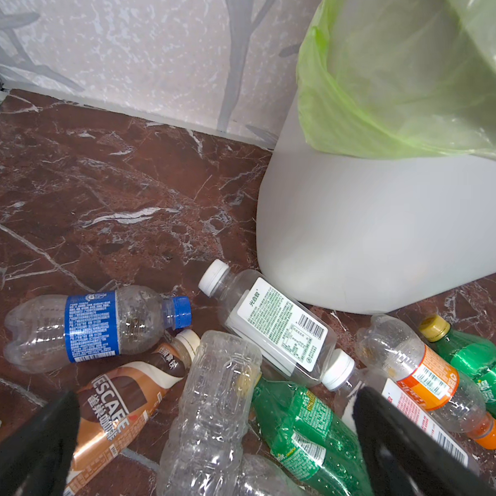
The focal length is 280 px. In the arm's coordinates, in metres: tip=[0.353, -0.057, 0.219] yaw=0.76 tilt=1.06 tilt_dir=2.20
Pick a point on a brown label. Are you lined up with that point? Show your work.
Brown label: at (120, 398)
Spot straight below the gripper: (164, 431)
Error right in the image: about -0.042 m
Error up in the image: about 0.020 m
Image right, in the arm's axes = (cos(yaw), sin(yaw)) = (cos(0.76), sin(0.76)) = (0.725, 0.689)
Image up, in the arm's axes = (-sin(yaw), cos(yaw)) = (-0.689, 0.725)
Move = error right * image right + error up * image up = -0.042 * (0.725, 0.689) + 0.020 * (-0.689, 0.725) = (-0.044, -0.014) m
Goal = tip + move = (0.353, -0.057) + (-0.044, -0.014) = (0.309, -0.071) m
Length of the move = sqrt((-0.044)^2 + (-0.014)^2) = 0.046 m
Lined up (within 0.02 m)? 0.046 >= 0.02, so no
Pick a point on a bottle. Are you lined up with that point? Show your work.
Bottle: at (65, 329)
Spot straight below the gripper: (164, 431)
Error right in the image: about -0.094 m
Error up in the image: about 0.068 m
Image right, in the arm's axes = (cos(yaw), sin(yaw)) = (cos(0.76), sin(0.76)) = (0.725, 0.689)
Image up, in the arm's axes = (-sin(yaw), cos(yaw)) = (-0.689, 0.725)
Move = error right * image right + error up * image up = -0.094 * (0.725, 0.689) + 0.068 * (-0.689, 0.725) = (-0.115, -0.015) m
Goal = tip + move = (0.353, -0.057) + (-0.115, -0.015) = (0.238, -0.072) m
Length of the move = sqrt((-0.115)^2 + (-0.015)^2) = 0.116 m
Lined up (within 0.02 m)? 0.116 >= 0.02, so no
